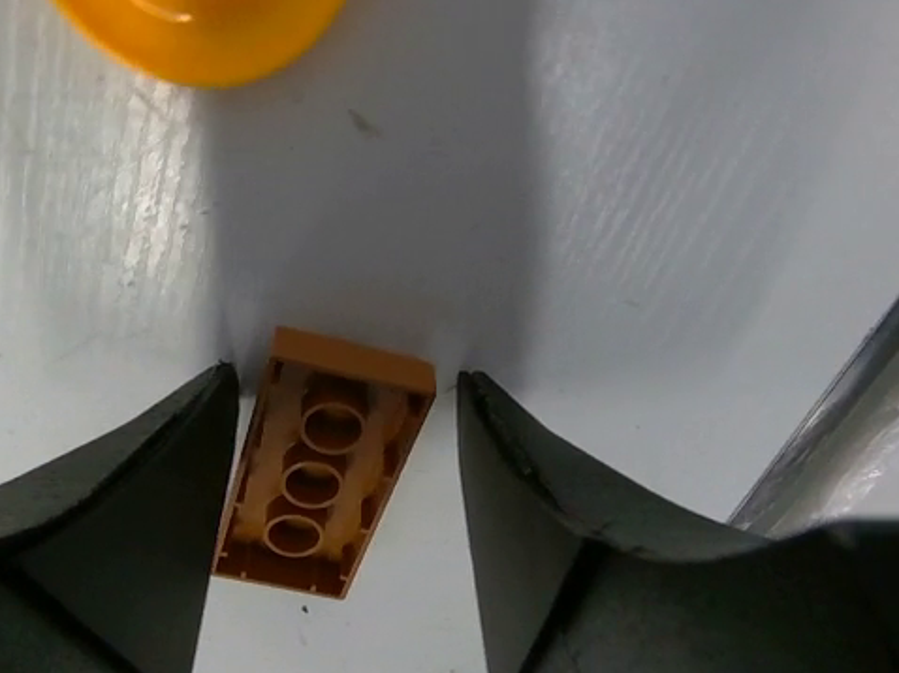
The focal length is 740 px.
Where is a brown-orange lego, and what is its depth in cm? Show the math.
Pixel: (341, 406)
Edge pixels: (245, 446), (392, 487)
Size in the image = √((392 − 245)² + (487 − 446)²) = 153 px
True size ≈ 3.2 cm
Distance from the camera = focal length × true size / size in the image = 740 × 3.2 / 153 = 15.5 cm
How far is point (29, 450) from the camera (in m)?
0.162
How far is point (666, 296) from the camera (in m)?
0.140
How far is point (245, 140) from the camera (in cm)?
12.4
